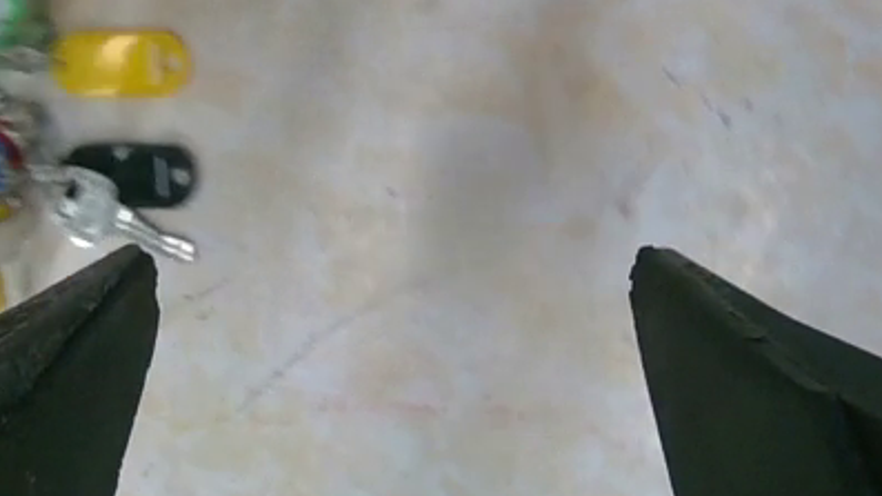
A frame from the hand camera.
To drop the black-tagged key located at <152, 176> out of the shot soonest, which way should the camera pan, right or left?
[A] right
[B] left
A
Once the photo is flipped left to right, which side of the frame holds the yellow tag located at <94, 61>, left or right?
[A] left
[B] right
B
